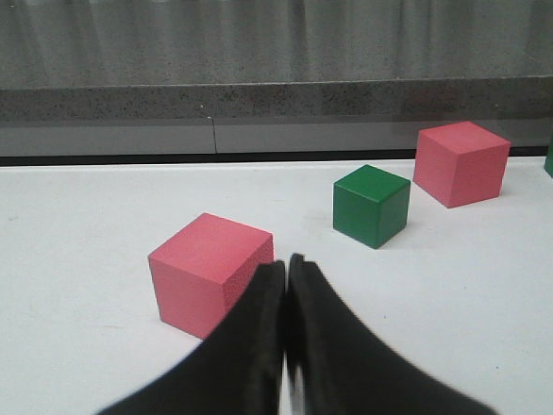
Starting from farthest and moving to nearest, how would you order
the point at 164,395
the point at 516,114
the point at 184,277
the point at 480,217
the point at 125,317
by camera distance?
the point at 516,114 > the point at 480,217 > the point at 125,317 > the point at 184,277 > the point at 164,395

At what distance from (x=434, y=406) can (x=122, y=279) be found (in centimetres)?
36.1

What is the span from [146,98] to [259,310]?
466 mm

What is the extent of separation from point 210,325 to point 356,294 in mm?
116

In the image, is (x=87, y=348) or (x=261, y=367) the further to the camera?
(x=87, y=348)

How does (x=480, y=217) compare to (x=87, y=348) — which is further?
(x=480, y=217)

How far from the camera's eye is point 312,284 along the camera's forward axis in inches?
4.23

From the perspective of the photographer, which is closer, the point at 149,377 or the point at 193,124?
the point at 149,377

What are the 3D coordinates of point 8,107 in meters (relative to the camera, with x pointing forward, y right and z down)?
(0.530, -0.304, -0.113)

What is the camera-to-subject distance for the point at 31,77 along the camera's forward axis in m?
0.552

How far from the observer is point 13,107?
530mm

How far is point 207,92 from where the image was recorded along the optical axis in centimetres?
50.8

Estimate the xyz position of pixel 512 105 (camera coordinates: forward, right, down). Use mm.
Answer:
(498, 258, -112)

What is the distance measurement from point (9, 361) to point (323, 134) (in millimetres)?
370

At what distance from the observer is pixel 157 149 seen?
559 mm

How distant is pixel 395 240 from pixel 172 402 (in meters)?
0.370

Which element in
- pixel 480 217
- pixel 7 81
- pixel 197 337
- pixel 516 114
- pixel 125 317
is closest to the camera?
pixel 197 337

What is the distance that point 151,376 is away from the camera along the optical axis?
1.001 feet

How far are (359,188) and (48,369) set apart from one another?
10.44 inches

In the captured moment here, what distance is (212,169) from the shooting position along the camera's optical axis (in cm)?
54.8

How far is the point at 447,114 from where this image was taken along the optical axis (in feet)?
1.668

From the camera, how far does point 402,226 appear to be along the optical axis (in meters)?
0.422

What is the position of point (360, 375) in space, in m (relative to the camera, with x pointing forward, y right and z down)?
(0.069, 0.012, 0.025)
